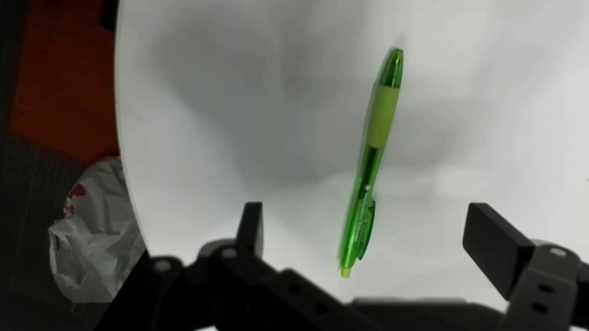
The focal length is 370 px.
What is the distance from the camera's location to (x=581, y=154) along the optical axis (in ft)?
0.66

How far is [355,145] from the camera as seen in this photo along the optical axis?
0.663 ft

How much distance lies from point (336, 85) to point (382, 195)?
2.74 inches

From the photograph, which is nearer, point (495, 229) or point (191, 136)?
point (495, 229)

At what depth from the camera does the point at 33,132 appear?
98.4 centimetres

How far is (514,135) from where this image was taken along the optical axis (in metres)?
0.20

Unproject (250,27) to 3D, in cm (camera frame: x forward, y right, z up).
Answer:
(17.8, -2.1, 6.5)

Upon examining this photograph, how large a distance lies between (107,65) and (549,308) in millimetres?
1005

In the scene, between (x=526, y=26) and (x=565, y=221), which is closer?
(x=526, y=26)

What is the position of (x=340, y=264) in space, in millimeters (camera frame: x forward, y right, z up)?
(236, 29, -63)

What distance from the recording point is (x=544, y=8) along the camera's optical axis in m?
0.17

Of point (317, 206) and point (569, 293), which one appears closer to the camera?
point (569, 293)

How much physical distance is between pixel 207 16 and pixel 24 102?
1011 mm

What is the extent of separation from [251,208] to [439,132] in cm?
11.1

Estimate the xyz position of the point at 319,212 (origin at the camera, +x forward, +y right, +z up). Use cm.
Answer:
(22.0, 1.4, -2.8)

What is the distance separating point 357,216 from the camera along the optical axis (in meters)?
0.22

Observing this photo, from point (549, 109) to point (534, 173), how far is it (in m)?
0.04

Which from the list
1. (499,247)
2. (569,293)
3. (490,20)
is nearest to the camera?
(569,293)

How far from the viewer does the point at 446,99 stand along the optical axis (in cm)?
19.0

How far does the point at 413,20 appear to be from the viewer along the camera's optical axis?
0.17 metres

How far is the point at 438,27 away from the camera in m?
0.18

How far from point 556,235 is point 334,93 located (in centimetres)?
15.9

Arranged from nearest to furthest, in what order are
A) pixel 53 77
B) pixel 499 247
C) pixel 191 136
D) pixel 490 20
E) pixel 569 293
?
pixel 569 293 → pixel 499 247 → pixel 490 20 → pixel 191 136 → pixel 53 77
